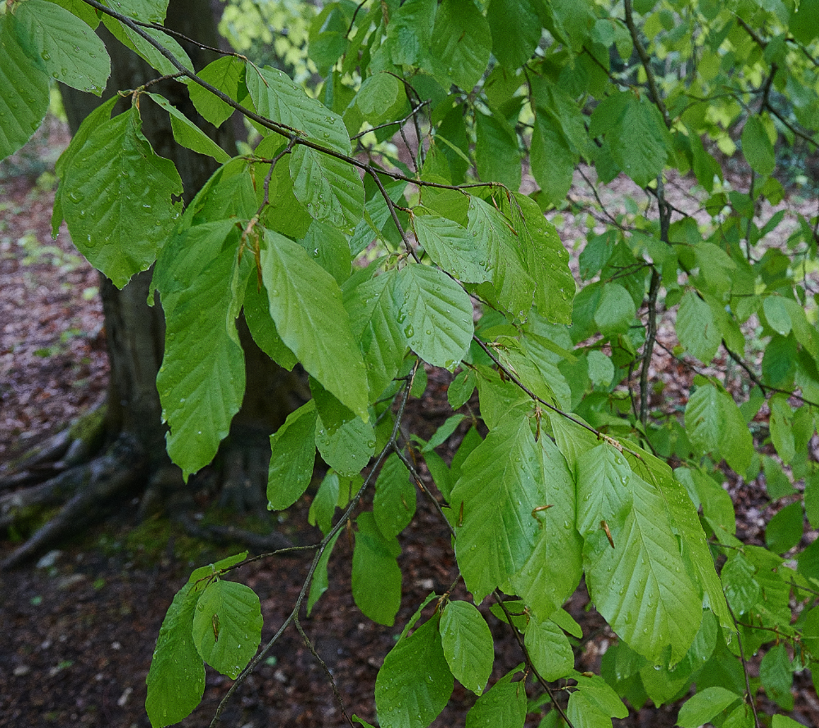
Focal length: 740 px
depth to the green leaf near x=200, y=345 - 0.27 m
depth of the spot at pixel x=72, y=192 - 0.31 m
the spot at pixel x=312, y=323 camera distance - 0.27 m
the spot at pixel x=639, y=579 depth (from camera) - 0.30 m
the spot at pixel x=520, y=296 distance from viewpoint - 0.35 m
